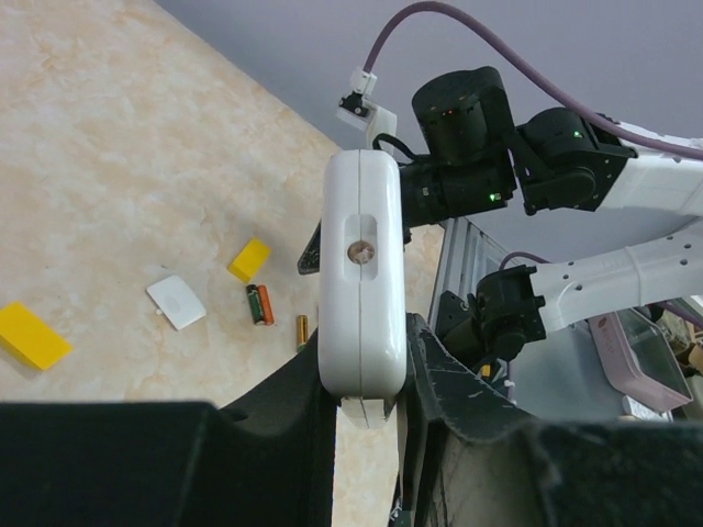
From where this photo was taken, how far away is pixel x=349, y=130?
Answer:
Pixel x=349, y=130 lies at roughly 77.9 cm from the camera.
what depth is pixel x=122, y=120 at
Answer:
Pixel x=122, y=120 sits 52.9 cm from the camera.
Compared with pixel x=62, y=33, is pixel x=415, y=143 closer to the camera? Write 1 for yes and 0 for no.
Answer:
0
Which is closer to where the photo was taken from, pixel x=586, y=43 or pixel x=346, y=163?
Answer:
Looking at pixel x=586, y=43 and pixel x=346, y=163, what sits nearer the lens is pixel x=346, y=163.
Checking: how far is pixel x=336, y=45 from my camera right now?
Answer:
The camera sees pixel x=336, y=45 at a depth of 71.4 cm.
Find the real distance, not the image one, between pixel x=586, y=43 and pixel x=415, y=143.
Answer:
A string stretched from pixel x=586, y=43 to pixel x=415, y=143 would measure 28.1 cm.
